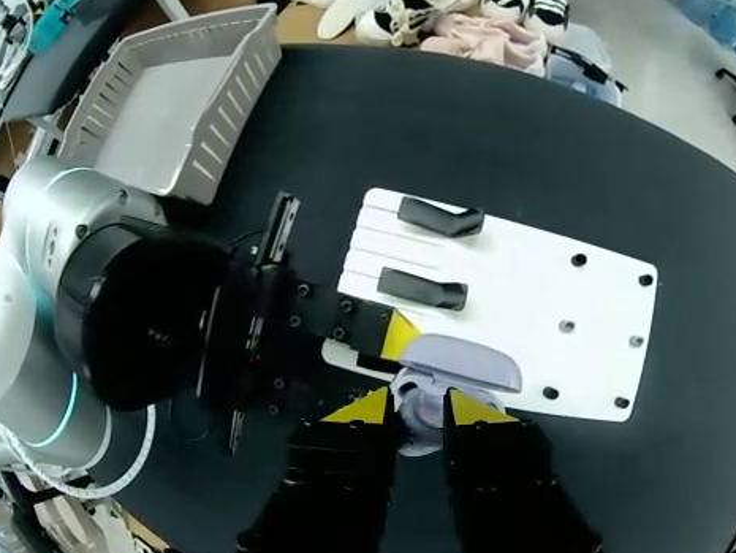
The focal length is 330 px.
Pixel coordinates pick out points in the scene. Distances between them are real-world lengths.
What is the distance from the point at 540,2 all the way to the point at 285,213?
0.799m

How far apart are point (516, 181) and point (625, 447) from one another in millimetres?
297

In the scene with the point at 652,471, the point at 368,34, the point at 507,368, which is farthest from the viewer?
the point at 368,34

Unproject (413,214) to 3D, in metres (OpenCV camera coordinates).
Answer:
(0.036, -0.049, 0.261)

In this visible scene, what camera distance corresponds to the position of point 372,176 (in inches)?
12.04

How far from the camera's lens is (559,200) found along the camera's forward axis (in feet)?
0.896

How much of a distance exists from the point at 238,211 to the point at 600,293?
0.363 metres

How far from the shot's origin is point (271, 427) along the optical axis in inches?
11.43

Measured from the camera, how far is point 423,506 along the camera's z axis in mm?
259

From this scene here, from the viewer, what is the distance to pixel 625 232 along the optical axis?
0.257 meters

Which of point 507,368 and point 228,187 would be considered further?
point 228,187

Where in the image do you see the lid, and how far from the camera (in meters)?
(462,363), 0.113 meters

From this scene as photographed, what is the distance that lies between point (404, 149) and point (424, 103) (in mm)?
61

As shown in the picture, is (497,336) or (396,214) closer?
(497,336)

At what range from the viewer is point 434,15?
1.740ft

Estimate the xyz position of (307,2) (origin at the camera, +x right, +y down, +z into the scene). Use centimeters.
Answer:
(-19.2, -70.7, 65.0)

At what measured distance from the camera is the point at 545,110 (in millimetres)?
288

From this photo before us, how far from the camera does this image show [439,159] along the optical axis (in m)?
0.298
